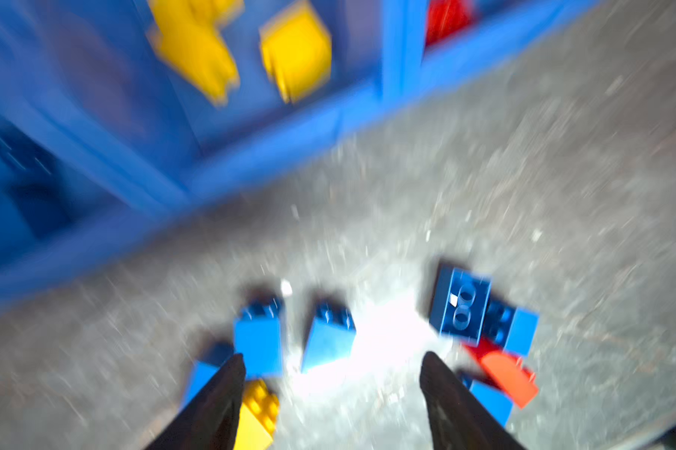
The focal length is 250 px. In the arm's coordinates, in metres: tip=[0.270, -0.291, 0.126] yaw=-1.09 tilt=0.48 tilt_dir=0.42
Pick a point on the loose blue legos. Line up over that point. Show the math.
Loose blue legos: pixel (328, 335)
Going straight down, the gripper lands at: (325, 290)
Gap right in the picture ≈ 0.002 m
Gap up in the picture ≈ -0.022 m
Picture right, in the arm's axes = (cos(yaw), sin(yaw)) = (cos(-1.09), sin(-1.09)) = (0.462, -0.887)
Picture up, in the arm's axes = (-sin(yaw), cos(yaw)) = (0.887, 0.462)
Move = gap right × picture right + gap up × picture up = 0.002 × (0.462, -0.887) + (-0.022) × (0.887, 0.462) = (-0.019, -0.012) m
Target = tip + move = (0.270, -0.291) + (-0.019, -0.012) = (0.251, -0.303) m
Distance to move = √((-0.019)² + (-0.012)²) = 0.022 m
Lined up before moving (within 0.02 m)? 0.022 ≥ 0.02, so no
